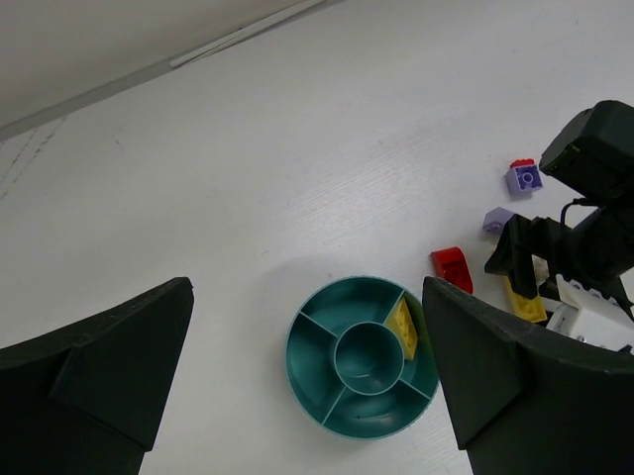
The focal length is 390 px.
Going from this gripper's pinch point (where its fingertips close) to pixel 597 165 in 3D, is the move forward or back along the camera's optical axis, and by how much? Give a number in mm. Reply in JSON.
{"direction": "forward", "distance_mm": 146}

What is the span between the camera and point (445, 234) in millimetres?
482

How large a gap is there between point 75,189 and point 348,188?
0.334 meters

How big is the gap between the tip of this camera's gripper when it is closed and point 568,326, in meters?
0.275

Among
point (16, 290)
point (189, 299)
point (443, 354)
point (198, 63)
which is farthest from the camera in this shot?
point (198, 63)

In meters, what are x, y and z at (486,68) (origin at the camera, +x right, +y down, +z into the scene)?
(0.230, -0.240, 0.529)

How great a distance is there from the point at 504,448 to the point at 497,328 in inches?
1.03

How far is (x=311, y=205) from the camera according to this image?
480mm

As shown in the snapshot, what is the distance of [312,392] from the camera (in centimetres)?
39.6

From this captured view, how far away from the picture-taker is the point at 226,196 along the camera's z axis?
47.7 cm

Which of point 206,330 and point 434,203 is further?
point 434,203

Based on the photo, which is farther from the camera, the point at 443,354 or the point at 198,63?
the point at 198,63

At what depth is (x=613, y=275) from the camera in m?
0.338

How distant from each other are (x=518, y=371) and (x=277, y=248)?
400 mm

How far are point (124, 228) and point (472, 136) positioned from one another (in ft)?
1.493

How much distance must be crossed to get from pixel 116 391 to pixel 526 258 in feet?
1.248

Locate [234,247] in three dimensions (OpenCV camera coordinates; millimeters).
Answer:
(-103, 6, 465)

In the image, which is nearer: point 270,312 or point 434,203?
point 270,312

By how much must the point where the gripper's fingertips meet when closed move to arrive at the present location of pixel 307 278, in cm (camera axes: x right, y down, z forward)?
(-0.9, 2.6, 31.4)

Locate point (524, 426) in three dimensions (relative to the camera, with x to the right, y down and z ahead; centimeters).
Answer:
(4.1, 3.7, 7.7)

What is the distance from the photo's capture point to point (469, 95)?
0.520 m

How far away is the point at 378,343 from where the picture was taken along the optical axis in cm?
38.8

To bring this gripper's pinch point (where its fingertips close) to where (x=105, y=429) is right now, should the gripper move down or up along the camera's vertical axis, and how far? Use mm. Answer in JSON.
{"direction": "down", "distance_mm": 28}

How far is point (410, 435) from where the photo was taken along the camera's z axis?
1.432ft

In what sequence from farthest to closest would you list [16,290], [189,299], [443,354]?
1. [16,290]
2. [189,299]
3. [443,354]

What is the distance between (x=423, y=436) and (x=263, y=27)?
0.559 metres

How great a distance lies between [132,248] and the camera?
0.459m
